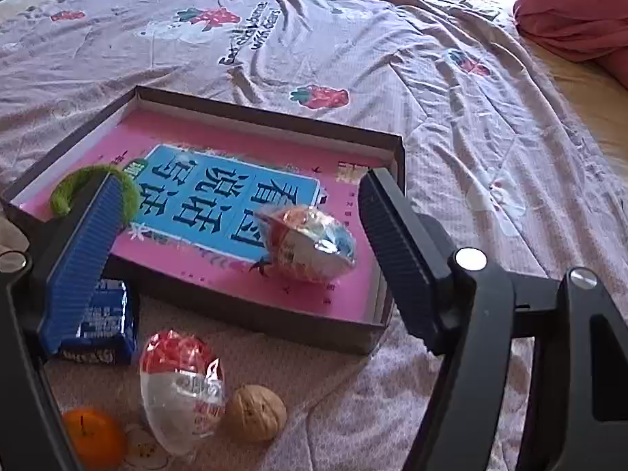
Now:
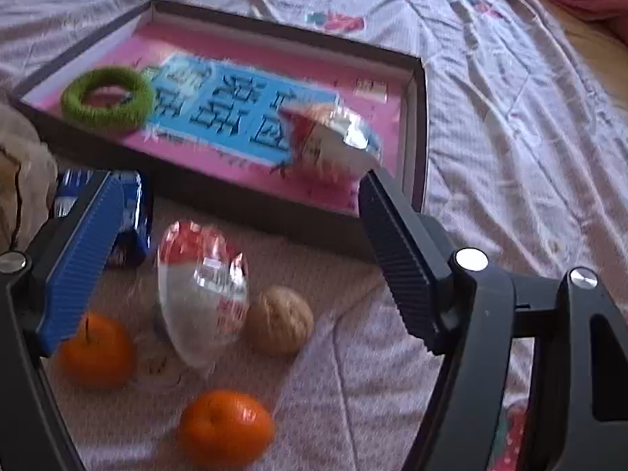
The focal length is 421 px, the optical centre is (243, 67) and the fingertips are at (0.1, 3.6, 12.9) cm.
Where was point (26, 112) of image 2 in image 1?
[17, 218]
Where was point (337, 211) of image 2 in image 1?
[312, 313]
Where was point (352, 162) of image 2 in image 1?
[324, 265]
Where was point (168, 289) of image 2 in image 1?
[149, 395]
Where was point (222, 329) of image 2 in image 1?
[199, 426]
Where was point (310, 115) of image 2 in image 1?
[284, 220]
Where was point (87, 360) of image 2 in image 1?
[85, 448]
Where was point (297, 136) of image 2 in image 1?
[273, 239]
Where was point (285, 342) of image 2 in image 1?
[259, 433]
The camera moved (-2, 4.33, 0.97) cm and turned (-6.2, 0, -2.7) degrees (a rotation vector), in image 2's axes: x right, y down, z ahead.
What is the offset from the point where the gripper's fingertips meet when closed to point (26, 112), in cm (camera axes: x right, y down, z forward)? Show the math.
In image 1: (17, 218)
Lens distortion: too large to triangulate
Estimated depth ≈ 28.3 cm
Right of the camera ≈ -16.2 cm
Down from the camera ≈ 3.3 cm
Offset = (right, down, depth) − fingertips = (-16.2, 3.3, 28.3) − (0.1, 3.6, 12.9) = (-16.3, -0.3, 15.4) cm
Between the fingers? no
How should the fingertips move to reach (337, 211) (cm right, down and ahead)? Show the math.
In image 1: (312, 313)
Lens distortion: too large to triangulate
Estimated depth ≈ 21.9 cm
Right of the camera ≈ 5.2 cm
Down from the camera ≈ 7.9 cm
Offset = (right, down, depth) − fingertips = (5.2, 7.9, 21.9) − (0.1, 3.6, 12.9) = (5.1, 4.3, 9.0) cm
Between the fingers? no
